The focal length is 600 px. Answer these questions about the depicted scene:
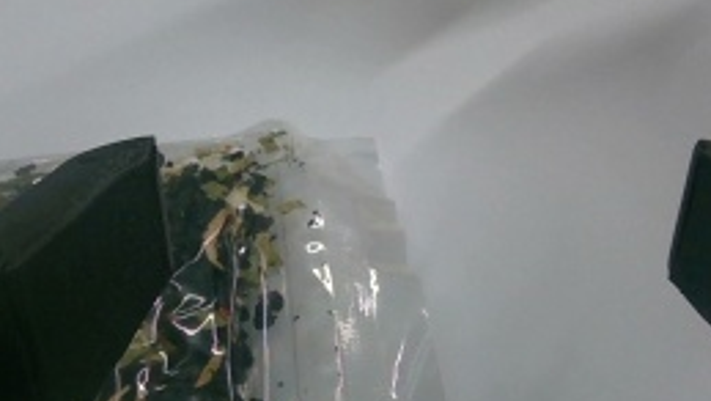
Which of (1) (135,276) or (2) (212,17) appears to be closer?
(1) (135,276)

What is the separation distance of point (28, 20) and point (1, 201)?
14.3 centimetres

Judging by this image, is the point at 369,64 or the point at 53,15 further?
the point at 53,15

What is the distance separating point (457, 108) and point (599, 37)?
9.1cm

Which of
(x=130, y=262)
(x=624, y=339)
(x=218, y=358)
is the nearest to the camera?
(x=130, y=262)

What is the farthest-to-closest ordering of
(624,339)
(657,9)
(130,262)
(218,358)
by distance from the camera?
(657,9) > (624,339) > (218,358) > (130,262)

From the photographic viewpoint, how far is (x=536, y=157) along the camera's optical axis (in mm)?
221

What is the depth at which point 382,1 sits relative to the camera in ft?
0.987

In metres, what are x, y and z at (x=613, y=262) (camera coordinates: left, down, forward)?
(-0.083, 0.020, 0.188)

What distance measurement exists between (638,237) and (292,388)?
4.90 inches

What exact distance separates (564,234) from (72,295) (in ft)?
0.521

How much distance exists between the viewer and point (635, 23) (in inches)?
11.18

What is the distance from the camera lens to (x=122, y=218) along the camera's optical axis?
8.6 centimetres

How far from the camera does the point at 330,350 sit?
0.505 feet

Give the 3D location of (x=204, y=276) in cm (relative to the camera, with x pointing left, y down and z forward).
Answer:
(4.0, 2.0, 16.3)

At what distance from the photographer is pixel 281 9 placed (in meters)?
0.296

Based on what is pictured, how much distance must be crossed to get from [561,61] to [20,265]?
0.801 feet

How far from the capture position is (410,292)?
17.7cm

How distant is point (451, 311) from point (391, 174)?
6.0cm

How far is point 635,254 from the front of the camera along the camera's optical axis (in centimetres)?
19.0

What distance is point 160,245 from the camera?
0.318 feet

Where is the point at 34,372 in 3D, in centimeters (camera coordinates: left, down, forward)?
(3.7, 2.0, 7.1)

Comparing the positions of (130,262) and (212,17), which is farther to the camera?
(212,17)
